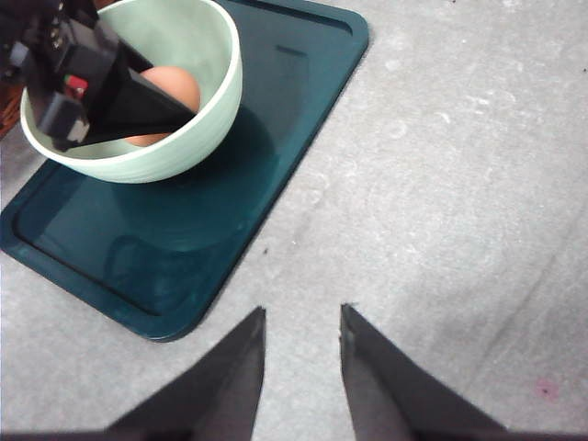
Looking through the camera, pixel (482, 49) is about 290 mm away.
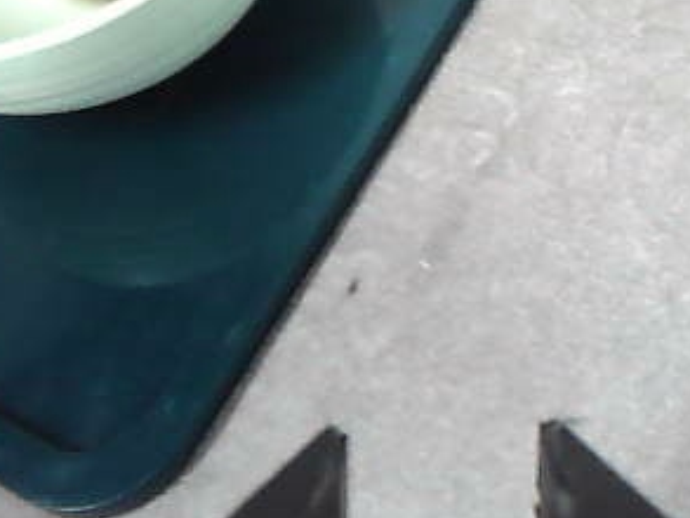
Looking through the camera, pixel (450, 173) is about 254 mm away.
